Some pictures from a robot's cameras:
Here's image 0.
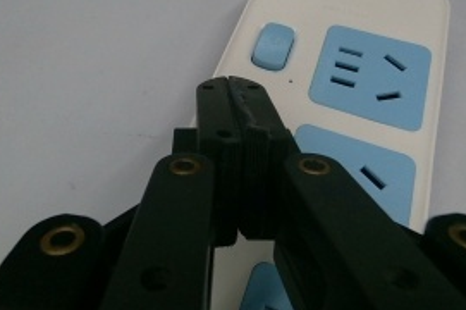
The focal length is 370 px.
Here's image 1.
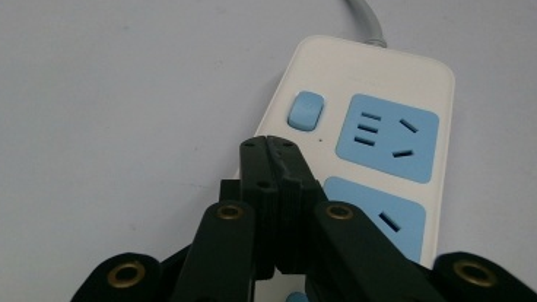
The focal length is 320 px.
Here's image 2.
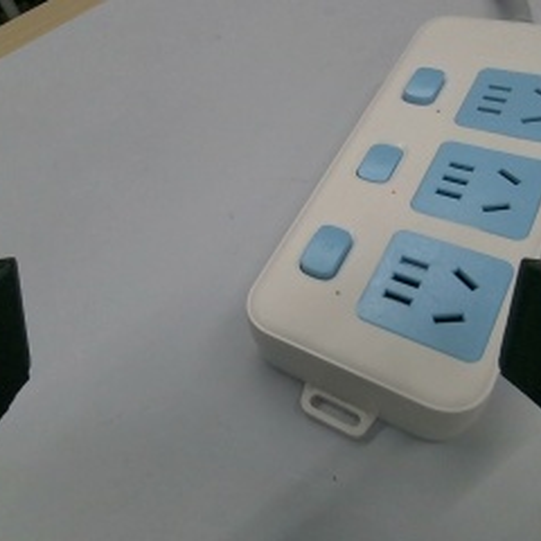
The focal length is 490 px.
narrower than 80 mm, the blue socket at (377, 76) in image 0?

yes

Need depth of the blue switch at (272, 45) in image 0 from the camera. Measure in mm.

129 mm, roughly.

